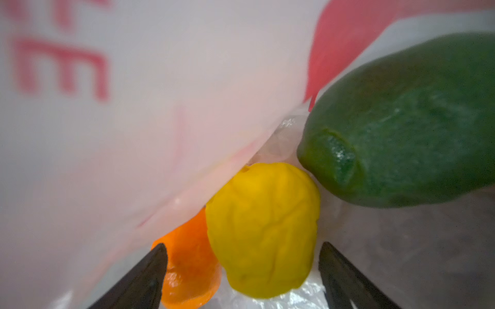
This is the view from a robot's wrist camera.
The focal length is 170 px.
Input: If this photo were rotated 90 degrees clockwise, would the orange fruit @ (187, 264) be above or below the yellow fruit @ (262, 230)?
Output: Above.
Input: If the orange fruit @ (187, 264) and the yellow fruit @ (262, 230) got mixed up and traded places, where would the orange fruit @ (187, 264) sit relative to the yellow fruit @ (262, 230) afterward, left or right?
Output: Right.
